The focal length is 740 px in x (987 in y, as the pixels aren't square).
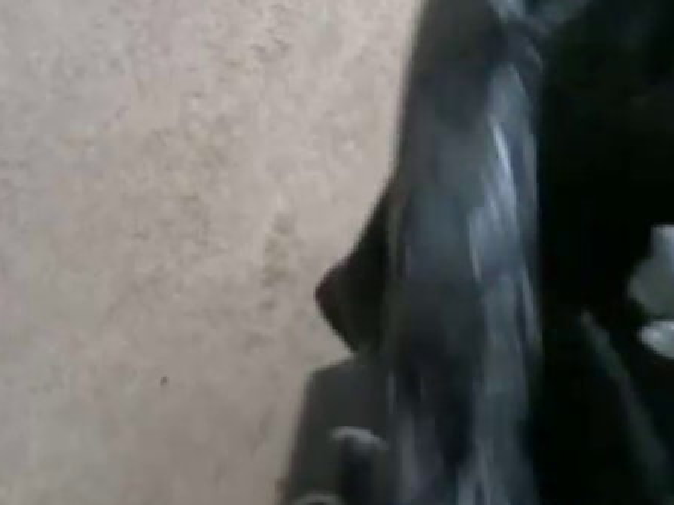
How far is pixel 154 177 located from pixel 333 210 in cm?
9.7

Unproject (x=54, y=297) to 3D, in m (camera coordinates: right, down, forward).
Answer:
(-0.139, 0.018, 0.386)

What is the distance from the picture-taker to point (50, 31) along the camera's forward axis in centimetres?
44.5

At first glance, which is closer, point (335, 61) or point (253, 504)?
point (253, 504)

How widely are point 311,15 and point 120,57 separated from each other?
0.366ft

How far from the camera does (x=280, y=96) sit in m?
0.443

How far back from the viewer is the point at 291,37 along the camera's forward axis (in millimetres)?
460

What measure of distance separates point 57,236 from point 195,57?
0.111 metres

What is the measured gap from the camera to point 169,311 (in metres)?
0.389

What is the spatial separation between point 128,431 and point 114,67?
162 mm

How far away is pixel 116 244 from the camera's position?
0.400 m

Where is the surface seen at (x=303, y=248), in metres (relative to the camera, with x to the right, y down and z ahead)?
(-0.017, -0.001, 0.408)

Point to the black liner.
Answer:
(473,400)

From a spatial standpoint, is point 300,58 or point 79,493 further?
point 300,58

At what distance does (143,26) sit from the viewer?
1.483ft

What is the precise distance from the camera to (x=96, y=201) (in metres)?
0.408

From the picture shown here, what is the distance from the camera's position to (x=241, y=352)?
1.259ft

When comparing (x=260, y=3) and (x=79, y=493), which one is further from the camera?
(x=260, y=3)
